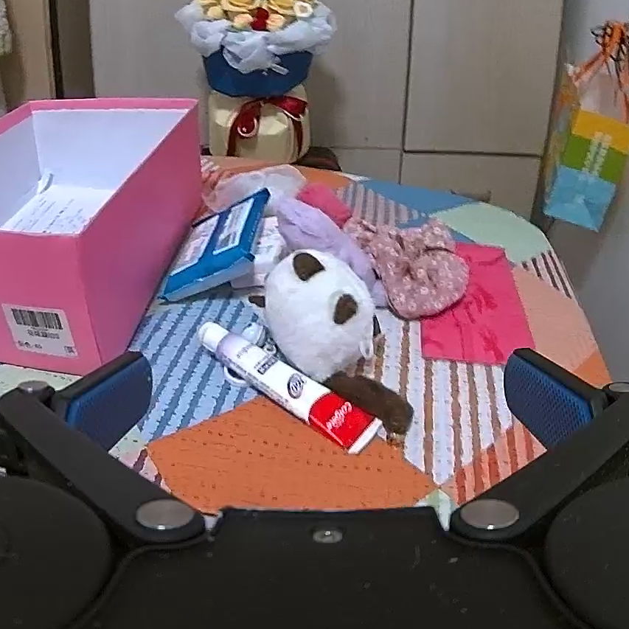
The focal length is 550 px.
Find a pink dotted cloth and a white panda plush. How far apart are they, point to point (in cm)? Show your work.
Pink dotted cloth: pixel (422, 275), depth: about 41.4 cm
White panda plush: pixel (320, 311), depth: about 33.3 cm
Offset across the image: about 7.9 cm
Depth offset = 41.4 - 33.3 = 8.1 cm
Straight-line distance = sqrt(offset across the image^2 + depth offset^2) = sqrt(7.9^2 + 8.1^2) = 11.3 cm
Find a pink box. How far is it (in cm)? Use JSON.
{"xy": [82, 238], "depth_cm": 29.7}
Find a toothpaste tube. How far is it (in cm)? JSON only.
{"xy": [341, 421], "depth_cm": 32.0}
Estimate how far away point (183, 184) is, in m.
0.51
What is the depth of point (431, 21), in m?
1.11
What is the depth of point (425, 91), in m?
1.19
